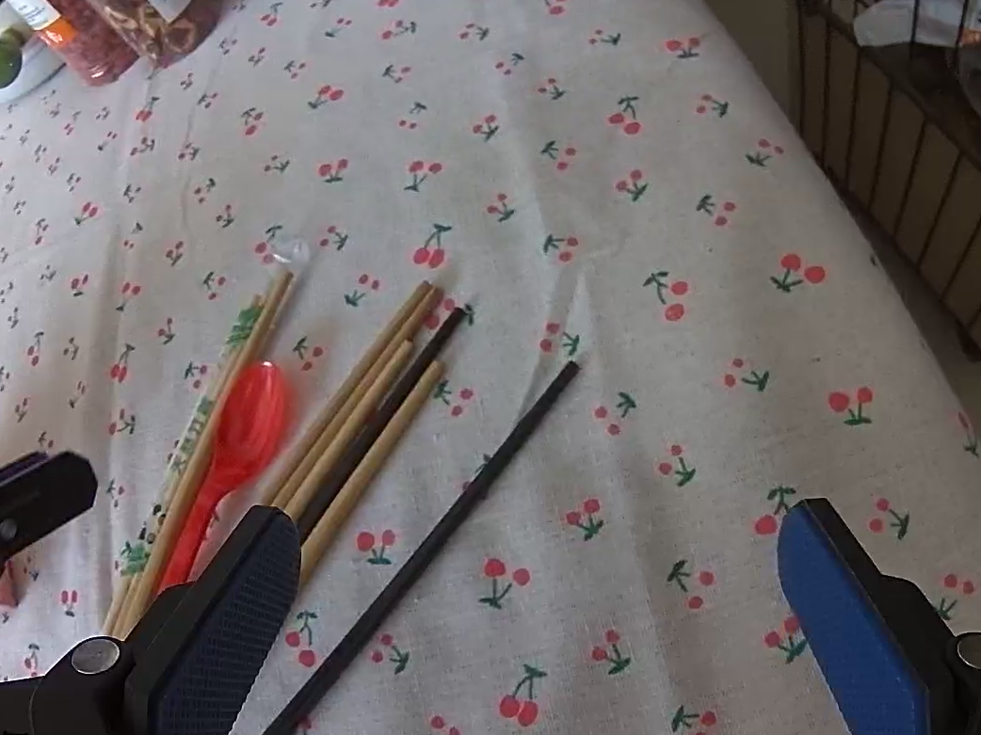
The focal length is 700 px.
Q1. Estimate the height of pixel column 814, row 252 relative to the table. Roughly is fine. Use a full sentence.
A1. Measured up from the table, pixel column 814, row 252 is at 0 cm.

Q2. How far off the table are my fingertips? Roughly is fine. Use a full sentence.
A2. The fingertips are 7 cm off the table.

